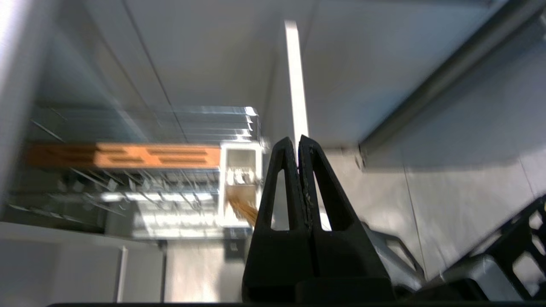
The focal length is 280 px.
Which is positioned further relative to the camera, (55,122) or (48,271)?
(55,122)

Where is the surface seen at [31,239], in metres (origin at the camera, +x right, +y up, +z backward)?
(-0.303, -0.103, -0.347)

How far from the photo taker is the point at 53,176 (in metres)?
0.556

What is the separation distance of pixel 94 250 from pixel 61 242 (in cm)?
8.8

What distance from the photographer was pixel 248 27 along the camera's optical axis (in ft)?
1.661

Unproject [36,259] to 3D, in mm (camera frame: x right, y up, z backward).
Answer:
(-301, -130, -352)

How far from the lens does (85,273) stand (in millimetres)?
450

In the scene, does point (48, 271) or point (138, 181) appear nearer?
point (48, 271)

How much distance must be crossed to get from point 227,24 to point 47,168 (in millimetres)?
449

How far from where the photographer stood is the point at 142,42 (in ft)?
1.666

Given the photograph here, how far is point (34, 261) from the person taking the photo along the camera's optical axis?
35.0cm

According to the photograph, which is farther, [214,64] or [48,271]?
[214,64]

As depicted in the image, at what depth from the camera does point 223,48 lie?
21.62 inches

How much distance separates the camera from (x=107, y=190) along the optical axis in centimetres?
61.3

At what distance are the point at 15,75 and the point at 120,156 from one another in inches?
10.46

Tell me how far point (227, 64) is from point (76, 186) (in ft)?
1.360

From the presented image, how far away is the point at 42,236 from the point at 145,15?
0.364 meters

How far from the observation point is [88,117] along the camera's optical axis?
2.071ft

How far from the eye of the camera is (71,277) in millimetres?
416

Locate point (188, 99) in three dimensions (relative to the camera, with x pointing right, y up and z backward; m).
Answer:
(-0.210, 0.147, -0.703)

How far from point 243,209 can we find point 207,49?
12.69 inches
